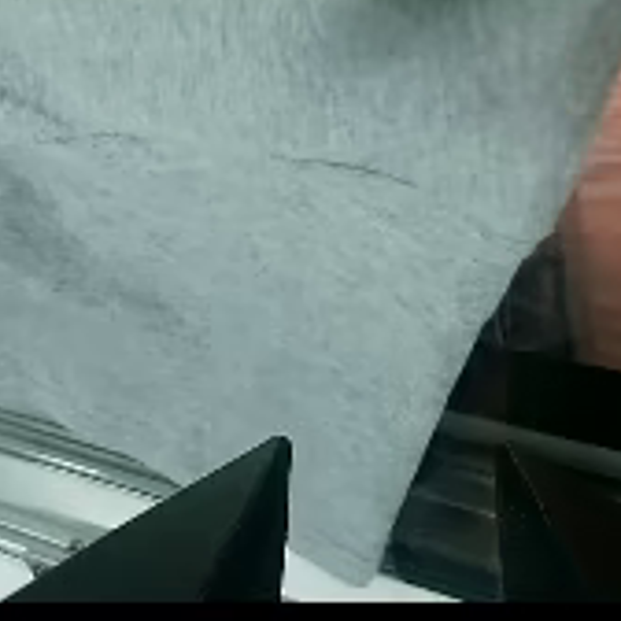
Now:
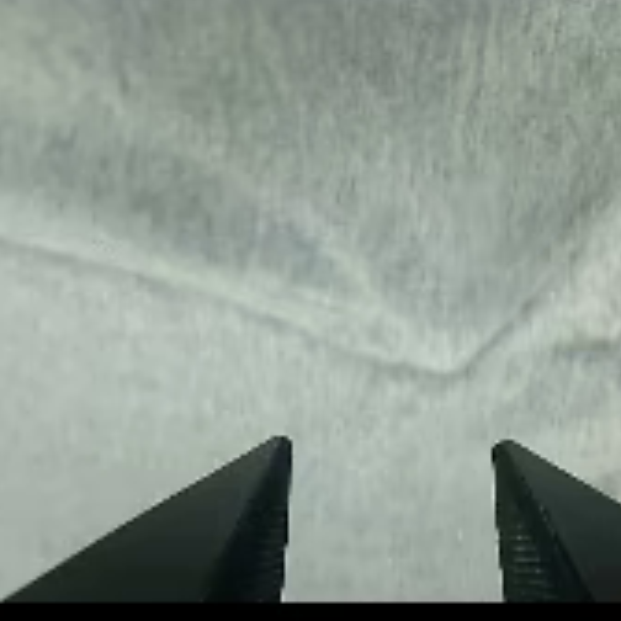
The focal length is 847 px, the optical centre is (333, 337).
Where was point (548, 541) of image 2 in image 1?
on the gripper
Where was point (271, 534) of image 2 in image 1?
on the gripper
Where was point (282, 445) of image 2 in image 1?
on the gripper
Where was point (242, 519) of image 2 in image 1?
on the gripper
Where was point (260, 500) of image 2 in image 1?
on the gripper
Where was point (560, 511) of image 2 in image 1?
on the gripper
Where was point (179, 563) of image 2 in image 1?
on the gripper
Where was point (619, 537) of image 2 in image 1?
on the gripper
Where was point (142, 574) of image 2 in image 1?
on the gripper
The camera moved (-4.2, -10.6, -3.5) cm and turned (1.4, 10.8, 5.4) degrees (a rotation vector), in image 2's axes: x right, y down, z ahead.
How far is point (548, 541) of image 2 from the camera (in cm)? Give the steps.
Match in image 1: it moves with the camera, so can't triangulate
Estimated depth ≈ 13.6 cm
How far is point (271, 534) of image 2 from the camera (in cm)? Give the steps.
Match in image 1: it moves with the camera, so can't triangulate
Estimated depth ≈ 15.2 cm
